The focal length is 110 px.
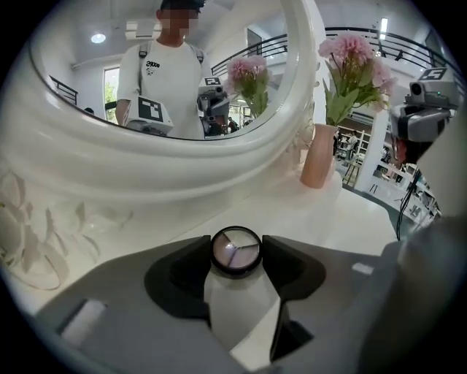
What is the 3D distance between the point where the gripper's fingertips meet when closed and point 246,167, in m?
0.075

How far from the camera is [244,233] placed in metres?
0.095

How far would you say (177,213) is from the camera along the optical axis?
9.6 cm

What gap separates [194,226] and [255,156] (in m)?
0.110

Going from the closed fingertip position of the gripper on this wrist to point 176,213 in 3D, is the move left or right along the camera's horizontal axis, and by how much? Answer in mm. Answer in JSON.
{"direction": "left", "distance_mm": 63}

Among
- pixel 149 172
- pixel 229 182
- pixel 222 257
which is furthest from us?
pixel 229 182

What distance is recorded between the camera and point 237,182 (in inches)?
4.84

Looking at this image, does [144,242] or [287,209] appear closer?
[144,242]

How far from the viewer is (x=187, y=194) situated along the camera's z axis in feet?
0.284

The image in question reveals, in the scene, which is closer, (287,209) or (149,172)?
(149,172)

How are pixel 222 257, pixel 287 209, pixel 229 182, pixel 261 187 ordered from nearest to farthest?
pixel 222 257
pixel 229 182
pixel 287 209
pixel 261 187

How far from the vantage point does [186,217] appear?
107 mm

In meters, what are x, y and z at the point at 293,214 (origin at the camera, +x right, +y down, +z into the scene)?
(0.087, 0.042, 0.149)

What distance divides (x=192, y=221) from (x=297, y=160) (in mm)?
256

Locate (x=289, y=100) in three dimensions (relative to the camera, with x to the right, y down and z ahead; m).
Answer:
(0.099, -0.154, 0.156)

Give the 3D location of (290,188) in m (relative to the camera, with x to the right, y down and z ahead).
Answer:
(0.114, 0.004, 0.207)

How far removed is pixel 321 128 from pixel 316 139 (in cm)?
2.4

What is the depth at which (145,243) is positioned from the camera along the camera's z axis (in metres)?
0.080

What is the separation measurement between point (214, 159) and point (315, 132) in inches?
8.62

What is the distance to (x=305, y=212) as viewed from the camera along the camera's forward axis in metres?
0.151

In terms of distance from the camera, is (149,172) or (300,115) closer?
(149,172)

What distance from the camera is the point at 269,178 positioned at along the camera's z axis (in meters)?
0.204

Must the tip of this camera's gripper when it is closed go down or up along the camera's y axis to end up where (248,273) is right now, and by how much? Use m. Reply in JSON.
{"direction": "down", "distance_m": 0.021}

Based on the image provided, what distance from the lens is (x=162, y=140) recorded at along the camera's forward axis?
66 millimetres

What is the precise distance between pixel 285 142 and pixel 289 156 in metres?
0.082

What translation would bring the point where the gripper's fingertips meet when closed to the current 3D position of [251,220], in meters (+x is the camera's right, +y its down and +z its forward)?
(0.015, -0.008, 0.031)

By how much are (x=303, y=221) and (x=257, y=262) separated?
99 mm
